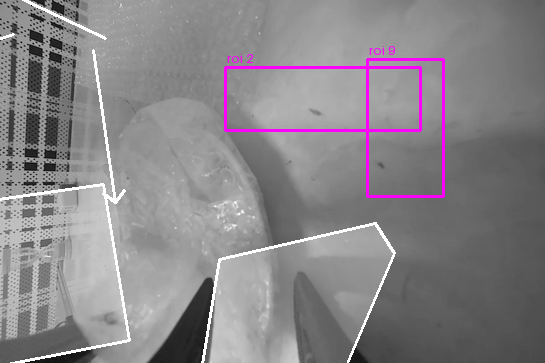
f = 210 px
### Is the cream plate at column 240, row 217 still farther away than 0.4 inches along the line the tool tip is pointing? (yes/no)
yes

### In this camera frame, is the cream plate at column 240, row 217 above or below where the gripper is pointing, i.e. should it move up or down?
up

